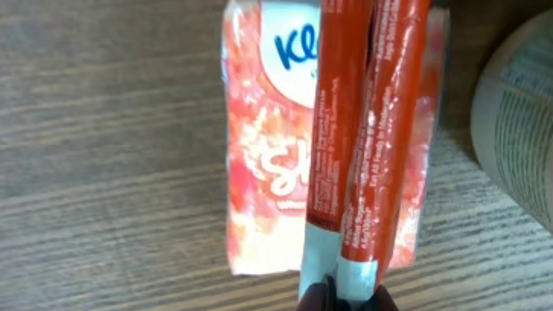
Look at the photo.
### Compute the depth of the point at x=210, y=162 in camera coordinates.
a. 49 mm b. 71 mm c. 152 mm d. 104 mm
c

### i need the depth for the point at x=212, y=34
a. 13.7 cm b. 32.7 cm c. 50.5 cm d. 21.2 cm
a

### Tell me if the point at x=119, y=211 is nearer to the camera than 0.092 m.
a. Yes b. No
b

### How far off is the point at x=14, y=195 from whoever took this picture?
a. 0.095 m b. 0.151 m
b

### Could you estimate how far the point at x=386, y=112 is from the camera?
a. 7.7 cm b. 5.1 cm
a

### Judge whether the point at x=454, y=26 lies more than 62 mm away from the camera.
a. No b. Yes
b

